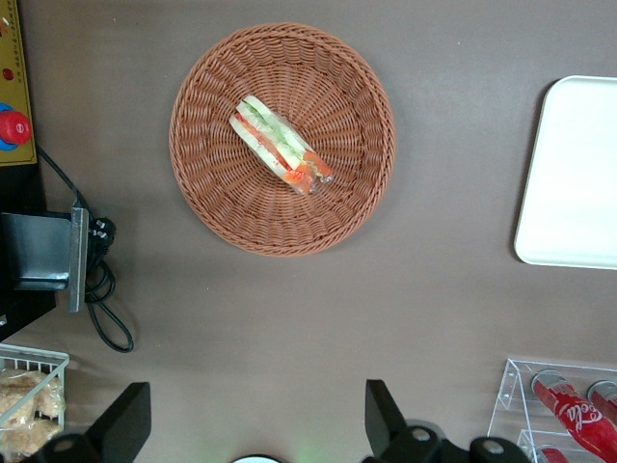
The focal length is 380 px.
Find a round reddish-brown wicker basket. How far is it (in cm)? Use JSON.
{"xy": [231, 204], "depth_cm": 54.3}
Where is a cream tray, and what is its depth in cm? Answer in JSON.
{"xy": [578, 193], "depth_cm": 53.4}
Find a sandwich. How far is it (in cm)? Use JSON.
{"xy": [280, 148], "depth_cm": 42.5}
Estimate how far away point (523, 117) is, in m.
0.513
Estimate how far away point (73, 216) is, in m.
0.480
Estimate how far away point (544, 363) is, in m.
0.608
